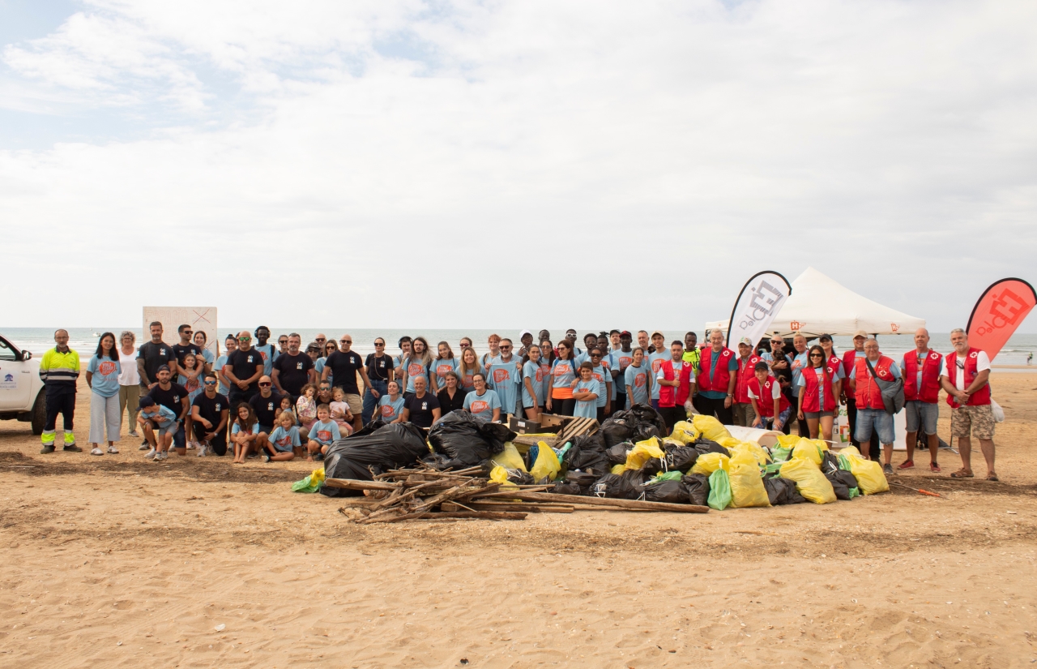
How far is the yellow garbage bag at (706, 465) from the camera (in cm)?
653.9
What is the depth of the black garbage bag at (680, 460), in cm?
661.7
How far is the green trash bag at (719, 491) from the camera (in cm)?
632.8
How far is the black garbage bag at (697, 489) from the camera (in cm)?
636.3
